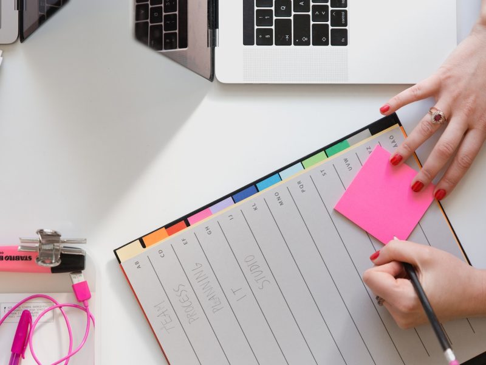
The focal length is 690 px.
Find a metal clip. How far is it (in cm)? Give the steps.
Location: (50, 247)
Edge pixels: (19, 246), (84, 250)
Size in pixels = √((84 − 19)² + (250 − 246)²) = 65 px
Actual size ≈ 6.2 cm
Distance = focal length × actual size / size in pixels = 690 × 6.2 / 65 = 65.8 cm
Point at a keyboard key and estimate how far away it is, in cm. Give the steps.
Location: (302, 30)
Edge pixels: (301, 45), (302, 14)
Size in pixels = √((302 − 301)² + (45 − 14)²) = 31 px
Actual size ≈ 3.0 cm
Distance = focal length × actual size / size in pixels = 690 × 3.0 / 31 = 66.8 cm
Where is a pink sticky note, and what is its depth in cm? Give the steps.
Location: (385, 198)
Edge pixels: (356, 175), (415, 224)
Size in pixels = √((415 − 356)² + (224 − 175)²) = 77 px
Actual size ≈ 7.6 cm
Distance = focal length × actual size / size in pixels = 690 × 7.6 / 77 = 68.1 cm
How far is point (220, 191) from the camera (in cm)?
68.4
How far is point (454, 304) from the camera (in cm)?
63.6
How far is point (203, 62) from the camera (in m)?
0.668
